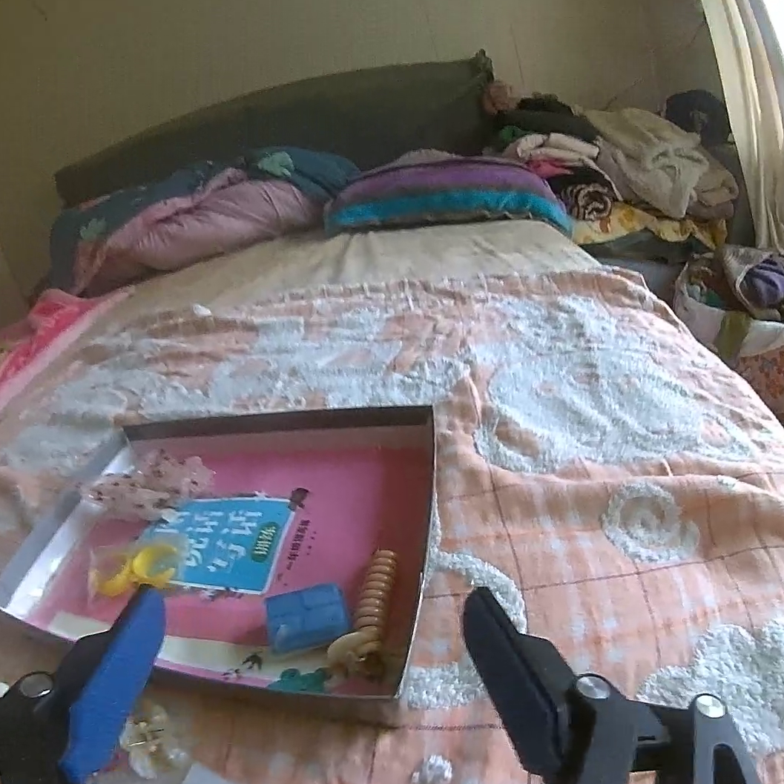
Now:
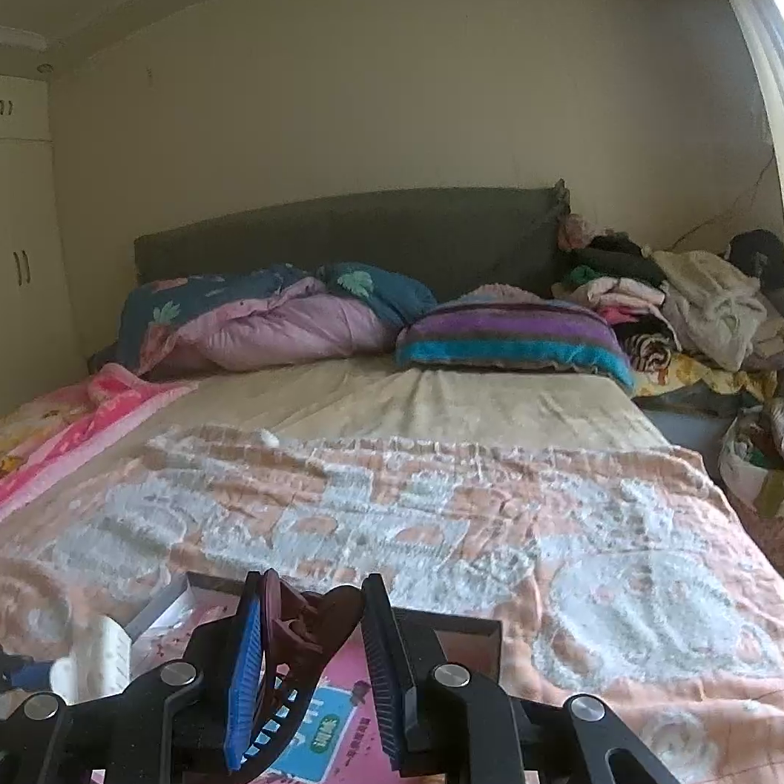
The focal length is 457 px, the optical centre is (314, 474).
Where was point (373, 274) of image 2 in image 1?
[293, 153]
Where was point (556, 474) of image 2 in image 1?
[490, 296]
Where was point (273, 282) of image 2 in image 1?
[194, 179]
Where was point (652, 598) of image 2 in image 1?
[600, 389]
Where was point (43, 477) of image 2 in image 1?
out of view
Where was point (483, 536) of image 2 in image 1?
[416, 351]
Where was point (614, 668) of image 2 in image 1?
[566, 449]
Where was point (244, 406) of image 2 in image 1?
[179, 295]
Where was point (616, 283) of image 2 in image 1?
[546, 138]
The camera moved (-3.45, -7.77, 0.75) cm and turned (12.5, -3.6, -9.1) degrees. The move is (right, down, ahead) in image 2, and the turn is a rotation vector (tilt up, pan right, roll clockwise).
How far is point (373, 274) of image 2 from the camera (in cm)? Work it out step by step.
Match in image 1: (293, 153)
Lens distortion: too large to triangulate
Depth by eye ≈ 124.9 cm
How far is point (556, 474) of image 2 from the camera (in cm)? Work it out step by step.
Match in image 1: (490, 296)
Lens distortion: too large to triangulate
Depth by eye ≈ 58.2 cm
